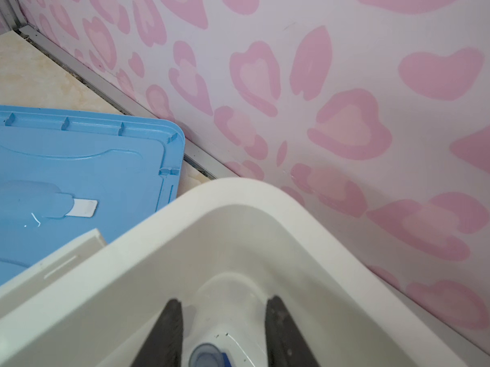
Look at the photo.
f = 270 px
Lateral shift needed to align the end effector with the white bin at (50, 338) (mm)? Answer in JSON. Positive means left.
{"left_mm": 55}
